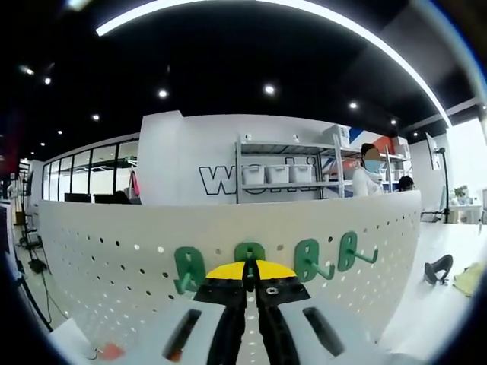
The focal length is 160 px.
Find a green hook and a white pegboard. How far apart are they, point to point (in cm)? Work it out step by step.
Green hook: at (249, 252), depth ≈ 12.0 cm
White pegboard: at (114, 243), depth ≈ 11.0 cm
Difference in the image plane ≈ 13.2 cm
Depth difference = 12.0 - 11.0 = 1.0 cm
Distance = sqrt(difference in the image plane^2 + depth difference^2) = sqrt(13.2^2 + 1.0^2) = 13.2 cm
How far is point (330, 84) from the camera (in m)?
2.034
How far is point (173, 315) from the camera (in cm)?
4.5
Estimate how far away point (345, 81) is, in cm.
189.2
